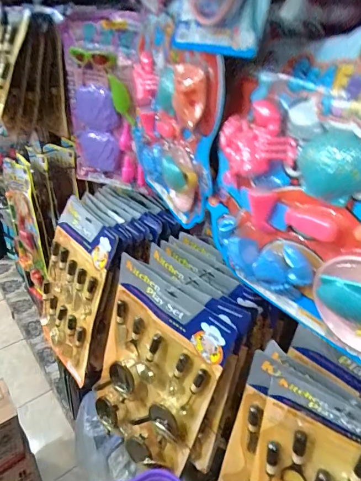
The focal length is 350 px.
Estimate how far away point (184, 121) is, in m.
0.465
